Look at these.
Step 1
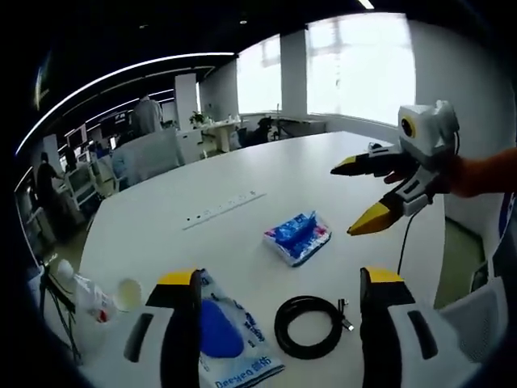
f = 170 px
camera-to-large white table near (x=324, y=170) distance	28.8 inches.
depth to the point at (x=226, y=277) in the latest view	11.7 inches.
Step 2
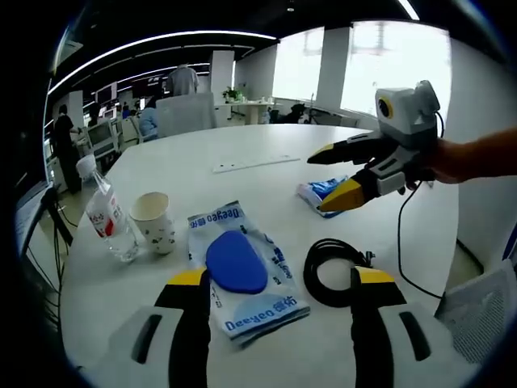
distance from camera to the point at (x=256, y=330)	5.6 inches.
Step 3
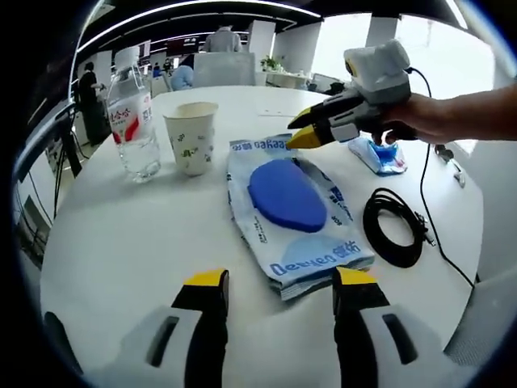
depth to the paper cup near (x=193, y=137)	6.4 inches.
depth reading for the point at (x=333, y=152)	11.9 inches.
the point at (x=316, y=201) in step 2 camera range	13.5 inches.
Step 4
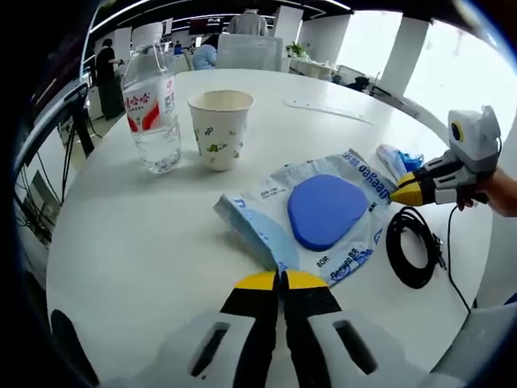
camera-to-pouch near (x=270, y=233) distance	5.6 inches.
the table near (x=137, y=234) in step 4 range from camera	5.0 inches.
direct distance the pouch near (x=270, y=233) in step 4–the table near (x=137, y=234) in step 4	5.3 inches.
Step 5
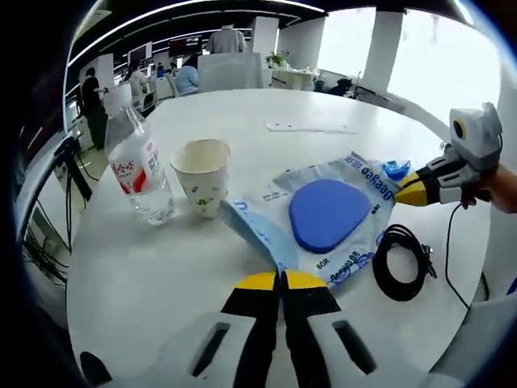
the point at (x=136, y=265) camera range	5.8 inches.
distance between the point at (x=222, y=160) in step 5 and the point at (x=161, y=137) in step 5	12.8 inches.
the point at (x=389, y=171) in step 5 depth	11.1 inches.
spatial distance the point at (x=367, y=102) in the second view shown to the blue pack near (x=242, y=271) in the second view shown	110.8 inches.
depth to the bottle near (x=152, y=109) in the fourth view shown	4.5 inches.
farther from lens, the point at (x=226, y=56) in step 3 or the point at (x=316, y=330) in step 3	The point at (x=226, y=56) in step 3.
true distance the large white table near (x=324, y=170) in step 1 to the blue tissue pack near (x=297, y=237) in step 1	18.0 inches.
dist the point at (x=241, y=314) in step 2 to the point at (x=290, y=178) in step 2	14.0 inches.
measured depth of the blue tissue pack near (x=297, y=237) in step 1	14.2 inches.
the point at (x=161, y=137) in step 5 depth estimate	14.4 inches.
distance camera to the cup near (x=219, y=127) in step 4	5.7 inches.
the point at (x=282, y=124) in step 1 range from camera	107.3 inches.
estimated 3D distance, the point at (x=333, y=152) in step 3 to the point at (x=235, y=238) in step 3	9.7 inches.
